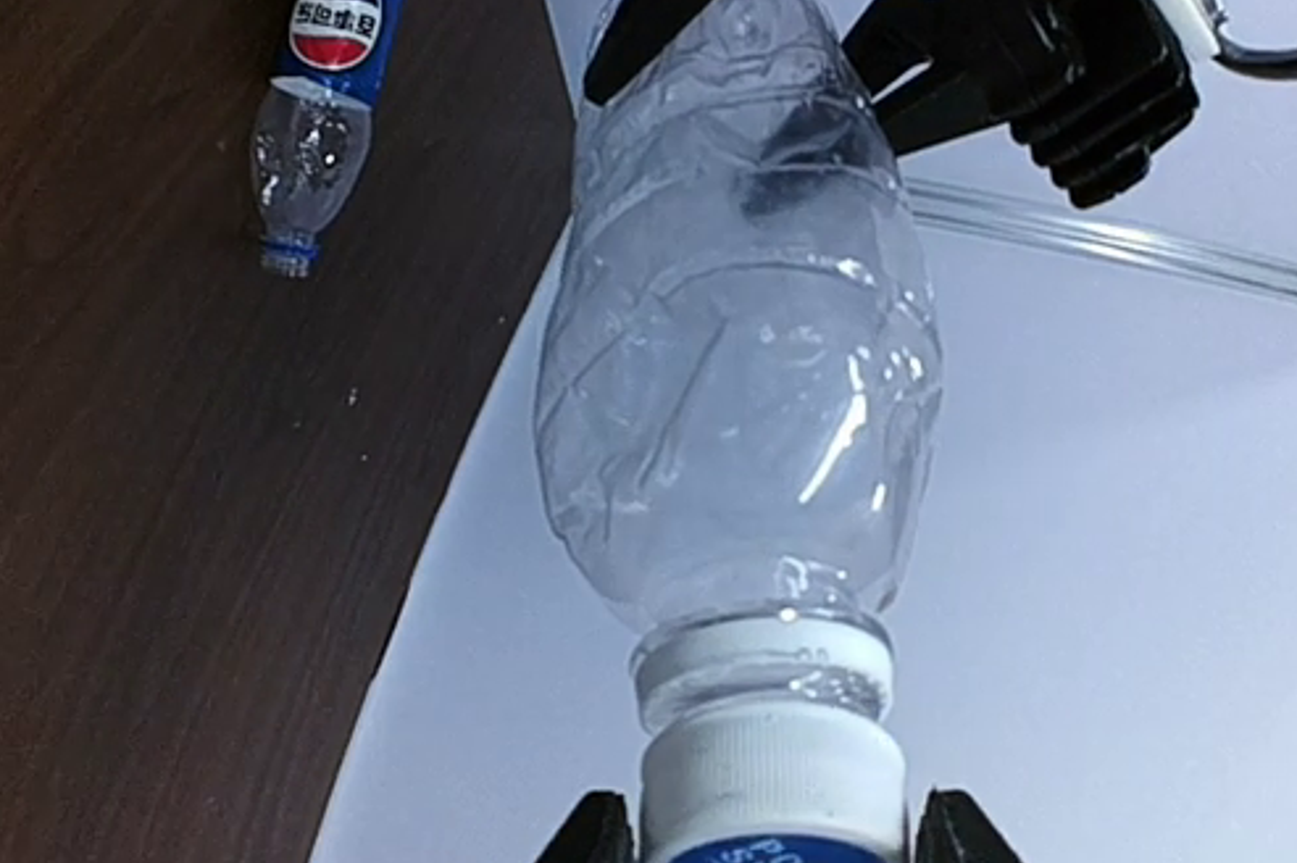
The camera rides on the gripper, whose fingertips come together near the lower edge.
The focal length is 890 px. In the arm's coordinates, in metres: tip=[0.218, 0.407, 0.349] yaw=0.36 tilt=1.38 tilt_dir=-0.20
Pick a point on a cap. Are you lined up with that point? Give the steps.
Cap: at (772, 801)
Spot straight below the gripper: (777, 837)
Offset right in the picture ≈ 0.002 m
Offset up in the picture ≈ 0.015 m
Picture right, in the arm's axes = (cos(yaw), sin(yaw)) = (cos(0.36), sin(0.36)) = (0.936, 0.352)
Picture up, in the arm's axes = (-sin(yaw), cos(yaw)) = (-0.352, 0.936)
Move = offset right * picture right + offset up * picture up = 0.002 * (0.936, 0.352) + 0.015 * (-0.352, 0.936) = (-0.003, 0.015) m
Target = tip + move = (0.218, 0.407) + (-0.003, 0.015) = (0.215, 0.422) m
Distance to move = sqrt((-0.003)^2 + 0.015^2) = 0.015 m
Lined up (within 0.02 m)? 0.015 < 0.02, so yes
